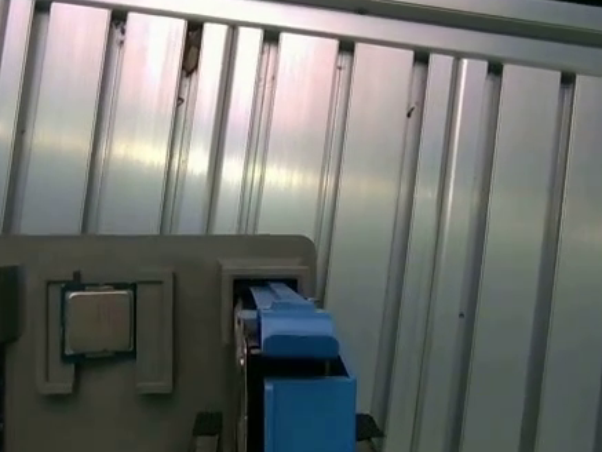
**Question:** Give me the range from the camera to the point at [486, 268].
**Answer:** 29.7 centimeters

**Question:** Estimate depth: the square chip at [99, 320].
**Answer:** 25.4 centimeters

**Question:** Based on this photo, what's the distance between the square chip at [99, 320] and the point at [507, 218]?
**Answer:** 21.5 centimeters

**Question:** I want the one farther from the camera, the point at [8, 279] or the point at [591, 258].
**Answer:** The point at [591, 258]

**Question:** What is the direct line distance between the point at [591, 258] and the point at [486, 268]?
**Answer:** 5.7 centimeters

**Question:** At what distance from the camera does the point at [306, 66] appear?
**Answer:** 28.7 centimeters

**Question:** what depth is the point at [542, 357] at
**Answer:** 30.1 centimeters

